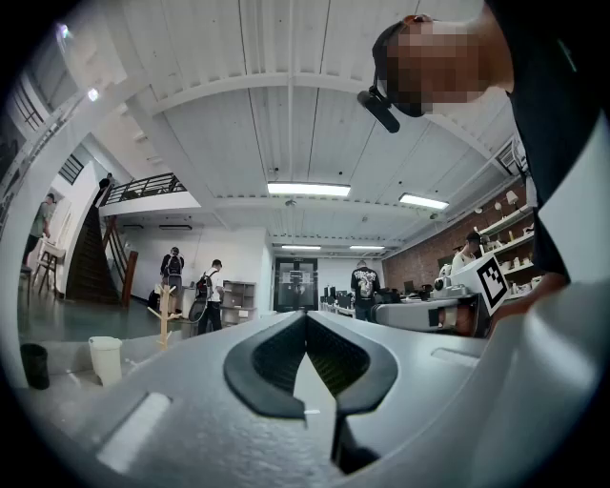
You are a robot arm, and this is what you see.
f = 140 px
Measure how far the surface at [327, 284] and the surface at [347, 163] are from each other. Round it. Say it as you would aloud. Fifteen feet.
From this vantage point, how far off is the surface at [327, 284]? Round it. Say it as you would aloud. Eighteen feet.
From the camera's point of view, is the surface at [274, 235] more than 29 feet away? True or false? False.
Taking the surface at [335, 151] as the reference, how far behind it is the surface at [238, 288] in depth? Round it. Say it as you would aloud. Five feet.
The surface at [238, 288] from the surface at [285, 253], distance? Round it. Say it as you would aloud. Nine feet.
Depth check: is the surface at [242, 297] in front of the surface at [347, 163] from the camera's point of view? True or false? False.
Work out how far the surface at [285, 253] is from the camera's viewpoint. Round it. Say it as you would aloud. Twenty feet.
